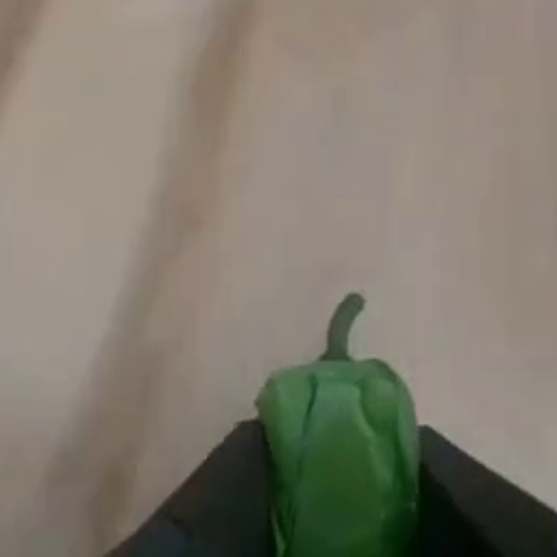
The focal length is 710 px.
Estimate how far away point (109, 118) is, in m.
0.146
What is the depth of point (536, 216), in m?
0.130
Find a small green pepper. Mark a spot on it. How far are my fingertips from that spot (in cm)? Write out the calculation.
Where the fingertips would meet: pixel (348, 454), depth ≈ 10.9 cm
Small green pepper: pixel (338, 471), depth ≈ 8.9 cm
Ahead = object depth − fingertip depth = 8.9 − 10.9 = -2.0 cm
Right of the fingertips ≈ -0.3 cm
Down from the fingertips ≈ -0.1 cm
Total distance = √(ahead² + right² + down²) = √((-2.0)² + (-0.3)² + (-0.1)²) = 2.0 cm
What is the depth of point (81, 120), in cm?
14.6
